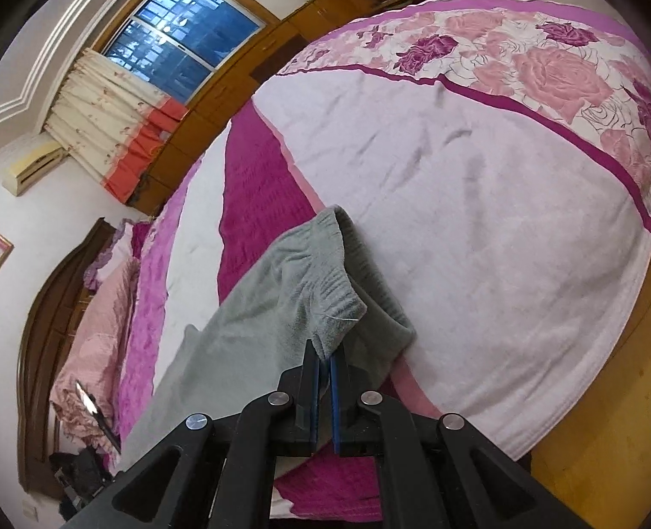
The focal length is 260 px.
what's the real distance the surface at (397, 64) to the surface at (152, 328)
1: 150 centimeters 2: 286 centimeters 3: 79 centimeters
3: 79 centimeters
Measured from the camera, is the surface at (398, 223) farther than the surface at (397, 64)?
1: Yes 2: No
2: No
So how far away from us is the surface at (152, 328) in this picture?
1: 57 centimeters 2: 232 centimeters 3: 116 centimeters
1: 57 centimeters
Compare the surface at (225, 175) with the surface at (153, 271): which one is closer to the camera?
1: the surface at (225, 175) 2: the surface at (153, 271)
1: the surface at (225, 175)
